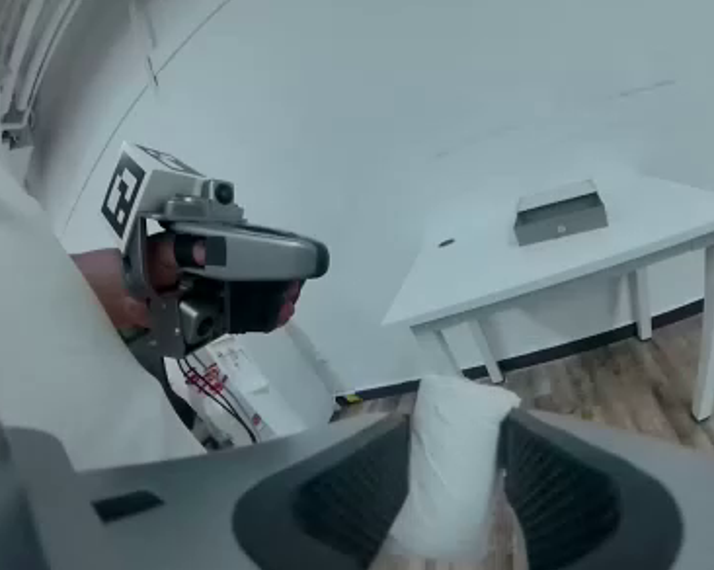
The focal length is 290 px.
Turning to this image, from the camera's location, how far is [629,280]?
0.886 m

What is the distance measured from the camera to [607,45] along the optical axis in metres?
0.557

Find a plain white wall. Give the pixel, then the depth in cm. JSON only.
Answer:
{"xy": [478, 28], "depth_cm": 72.2}

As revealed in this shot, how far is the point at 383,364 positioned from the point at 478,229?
0.885 meters

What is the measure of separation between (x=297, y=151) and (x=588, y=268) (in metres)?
1.126

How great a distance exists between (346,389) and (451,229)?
1121 mm

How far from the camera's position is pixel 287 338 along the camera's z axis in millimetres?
1577

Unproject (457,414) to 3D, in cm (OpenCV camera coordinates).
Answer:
(3.6, 5.1, 10.5)

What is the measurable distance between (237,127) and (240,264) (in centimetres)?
130.6

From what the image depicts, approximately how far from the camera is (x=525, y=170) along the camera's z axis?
0.866m

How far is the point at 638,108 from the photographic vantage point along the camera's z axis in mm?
594

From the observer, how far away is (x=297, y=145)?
1.164m

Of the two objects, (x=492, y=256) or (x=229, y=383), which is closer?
(x=492, y=256)

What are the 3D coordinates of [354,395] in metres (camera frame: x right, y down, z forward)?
(-0.037, 0.636, 1.709)

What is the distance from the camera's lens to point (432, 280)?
74.6 centimetres

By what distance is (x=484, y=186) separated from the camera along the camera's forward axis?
0.952 meters

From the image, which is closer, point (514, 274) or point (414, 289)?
point (514, 274)

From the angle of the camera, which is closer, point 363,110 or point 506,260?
point 506,260
